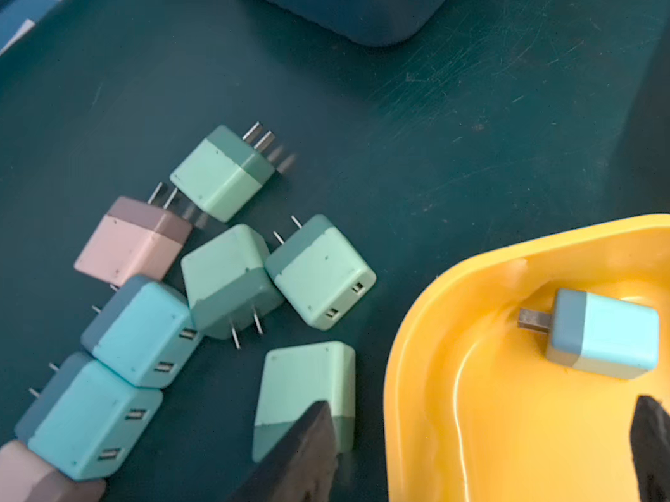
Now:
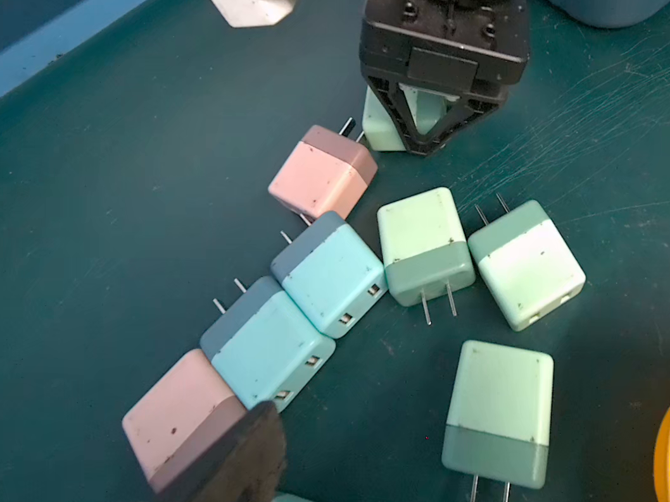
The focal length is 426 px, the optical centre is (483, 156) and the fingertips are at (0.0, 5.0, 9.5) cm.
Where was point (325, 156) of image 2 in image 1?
[129, 226]
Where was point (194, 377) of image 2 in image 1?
[11, 465]
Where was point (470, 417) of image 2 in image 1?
[271, 414]
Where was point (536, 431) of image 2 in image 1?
[330, 406]
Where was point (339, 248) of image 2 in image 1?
[146, 306]
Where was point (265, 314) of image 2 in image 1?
[78, 386]
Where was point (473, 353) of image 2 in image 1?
[272, 360]
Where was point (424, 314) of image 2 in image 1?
[235, 340]
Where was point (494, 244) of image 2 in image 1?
[284, 262]
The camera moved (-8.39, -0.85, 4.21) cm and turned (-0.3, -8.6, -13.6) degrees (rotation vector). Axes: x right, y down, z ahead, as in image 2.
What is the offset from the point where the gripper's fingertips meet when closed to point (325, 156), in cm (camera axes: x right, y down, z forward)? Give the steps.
In image 1: (129, 226)
Lens distortion: small
Without the rotation = (129, 226) rotated by (0.3, 8.6, 13.6) degrees = (220, 147)
Disparity in x = 220 - 325 = -105 px
Pixels from centre = 220 - 483 = -263 px
Depth = (focal length * move right - pixels from centre * move ahead) / disparity = (426 * (-8.39) - (-263) * 4.21) / (-105) = (-3574.14 - (-1107.23)) / (-105) = -2466.91 / (-105) = 23.5 cm
Right of the camera = (x - centre x) * depth / focal length = (325 - 483) * 23.5 / 426 = -8.7 cm
Down from the camera = (y - centre y) * depth / focal length = (156 - 156) * 23.5 / 426 = 0.0 cm
From the fingertips = (right, down, depth) - fingertips = (-8.7, 0.0, 23.5) - (0.0, 5.0, 9.5) = (-8.7, -5.0, 14.0) cm
If I closed now, would that point be between the fingertips? no
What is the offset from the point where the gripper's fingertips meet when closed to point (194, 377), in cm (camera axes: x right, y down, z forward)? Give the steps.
In image 1: (11, 465)
Lens distortion: small
Without the rotation = (11, 465) rotated by (0.3, 8.6, 13.6) degrees = (87, 323)
Disparity in x = 87 - 194 = -107 px
Pixels from centre = 87 - 483 = -396 px
Depth = (focal length * move right - pixels from centre * move ahead) / disparity = (426 * (-8.39) - (-396) * 4.21) / (-107) = (-3574.14 - (-1667.16)) / (-107) = -1906.98 / (-107) = 17.8 cm
Right of the camera: about -12.1 cm
Down from the camera: about 8.6 cm
From the fingertips = (right, down, depth) - fingertips = (-12.1, 8.6, 17.8) - (0.0, 5.0, 9.5) = (-12.1, 3.6, 8.3) cm
If I closed now, would that point be between the fingertips? no
